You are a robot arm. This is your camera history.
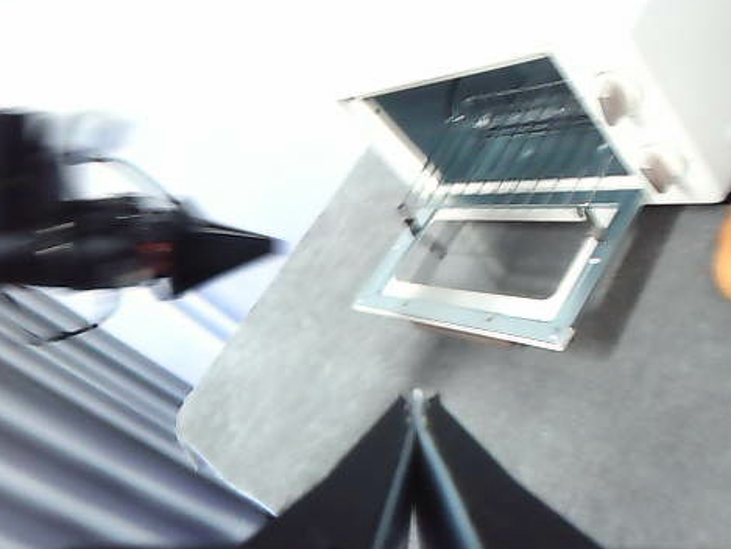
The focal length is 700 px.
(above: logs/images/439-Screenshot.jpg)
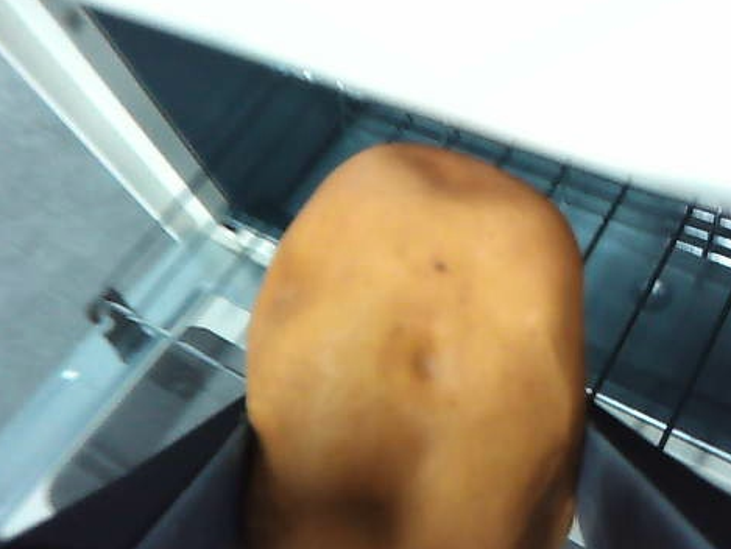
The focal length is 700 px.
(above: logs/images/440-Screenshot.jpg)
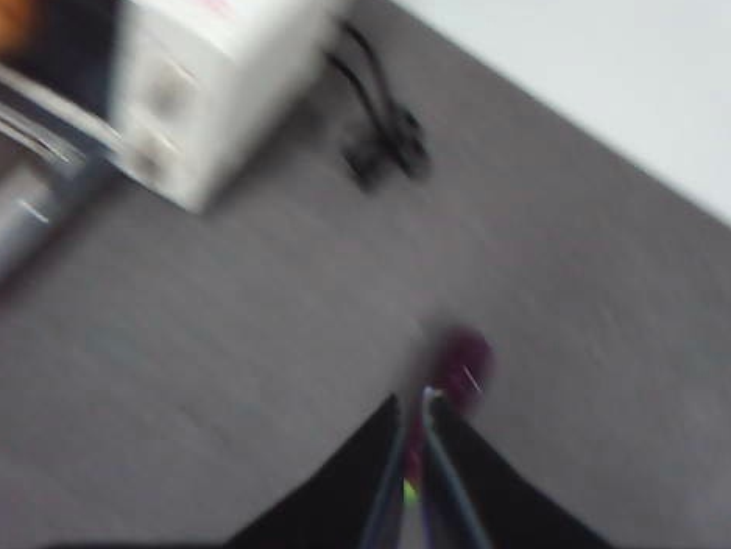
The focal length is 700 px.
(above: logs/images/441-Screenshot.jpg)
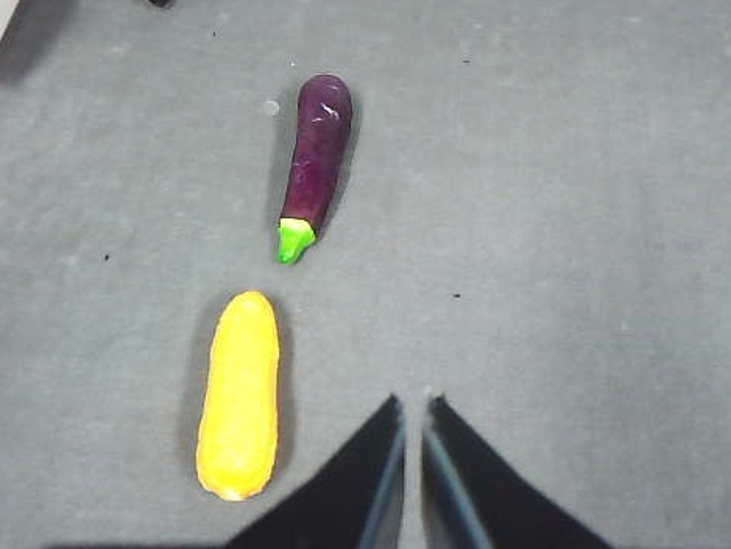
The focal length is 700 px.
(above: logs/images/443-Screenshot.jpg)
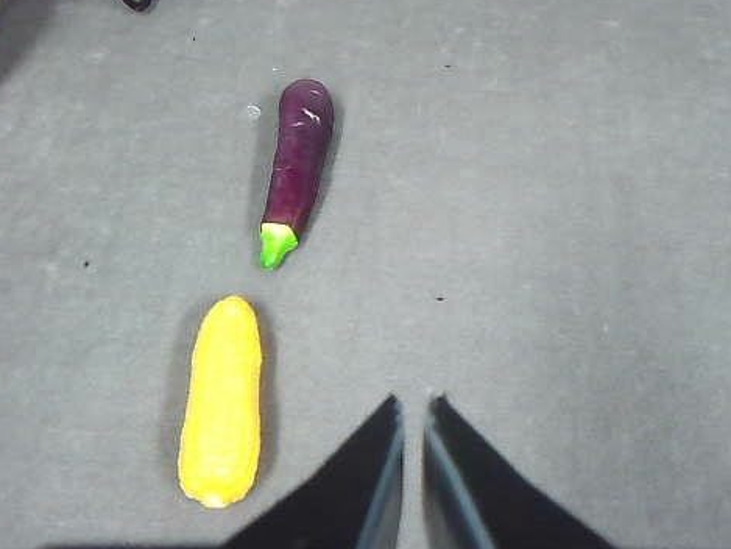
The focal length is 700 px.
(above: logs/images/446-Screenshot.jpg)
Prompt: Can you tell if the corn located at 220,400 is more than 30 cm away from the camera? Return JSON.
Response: {"estimate": true}

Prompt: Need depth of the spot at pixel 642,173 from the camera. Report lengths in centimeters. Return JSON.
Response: {"estimate_cm": 58.0}

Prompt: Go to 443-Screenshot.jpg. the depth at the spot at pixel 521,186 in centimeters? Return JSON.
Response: {"estimate_cm": 55.8}

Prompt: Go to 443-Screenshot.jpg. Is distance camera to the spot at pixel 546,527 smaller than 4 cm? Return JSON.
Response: {"estimate": false}

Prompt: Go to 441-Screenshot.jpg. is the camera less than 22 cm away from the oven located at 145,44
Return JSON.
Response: {"estimate": false}

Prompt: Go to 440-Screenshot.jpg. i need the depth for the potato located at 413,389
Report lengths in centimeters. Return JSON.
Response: {"estimate_cm": 9.8}

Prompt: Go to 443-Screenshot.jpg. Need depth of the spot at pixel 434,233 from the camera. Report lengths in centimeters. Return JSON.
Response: {"estimate_cm": 53.2}

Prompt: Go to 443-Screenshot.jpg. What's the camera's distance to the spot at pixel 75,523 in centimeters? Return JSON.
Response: {"estimate_cm": 41.5}

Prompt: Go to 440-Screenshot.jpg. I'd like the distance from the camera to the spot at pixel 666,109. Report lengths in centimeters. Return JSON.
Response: {"estimate_cm": 9.7}

